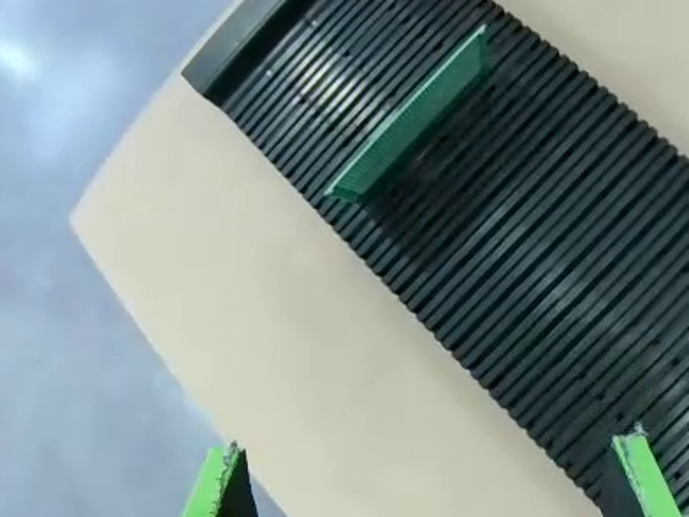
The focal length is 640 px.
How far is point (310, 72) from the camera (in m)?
0.418
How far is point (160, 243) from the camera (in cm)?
46.1
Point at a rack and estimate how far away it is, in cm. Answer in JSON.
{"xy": [610, 289], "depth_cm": 35.0}
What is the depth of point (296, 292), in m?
0.426
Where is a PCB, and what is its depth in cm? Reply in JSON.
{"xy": [408, 115], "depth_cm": 33.6}
